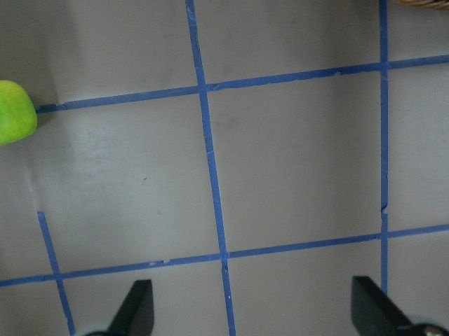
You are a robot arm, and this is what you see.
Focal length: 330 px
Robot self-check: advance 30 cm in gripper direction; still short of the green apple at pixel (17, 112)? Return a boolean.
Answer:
false
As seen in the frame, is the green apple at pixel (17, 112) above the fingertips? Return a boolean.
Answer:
True.
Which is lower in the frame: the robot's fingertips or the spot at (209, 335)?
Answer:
The spot at (209, 335) is lower in the frame.
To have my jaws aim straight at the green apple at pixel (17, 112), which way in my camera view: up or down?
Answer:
Shift up, then it points at the green apple at pixel (17, 112).
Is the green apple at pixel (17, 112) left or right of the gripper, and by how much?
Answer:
24.7 cm left, roughly.
